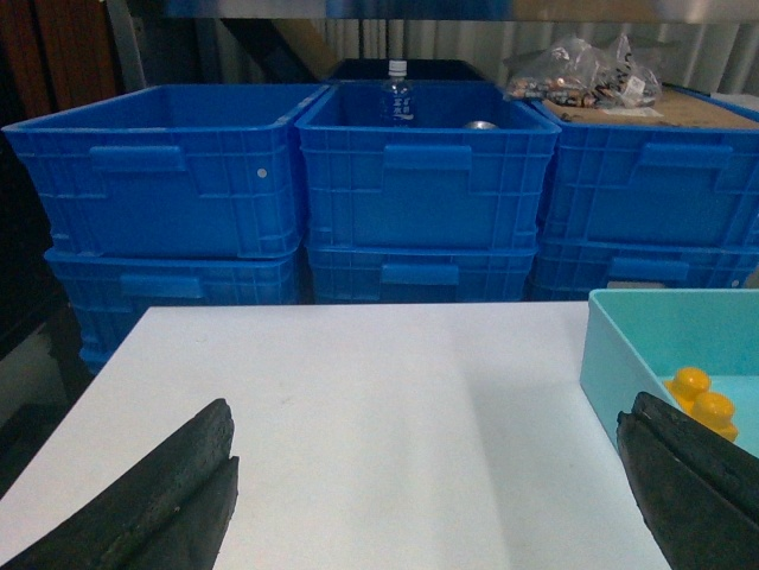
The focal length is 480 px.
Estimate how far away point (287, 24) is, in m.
1.351
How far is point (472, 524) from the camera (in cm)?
34.7
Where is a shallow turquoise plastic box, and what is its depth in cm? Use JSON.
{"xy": [646, 333], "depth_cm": 46.3}
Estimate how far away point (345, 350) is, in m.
0.532
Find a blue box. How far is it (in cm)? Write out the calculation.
Position in the image: (172, 171)
Edges: (30, 171), (304, 171)
Size in pixels = 304 - 30 = 274 px
Real size ≈ 31.2 cm
Distance = focal length × real size / size in pixels = 480 × 31.2 / 274 = 54.7 cm
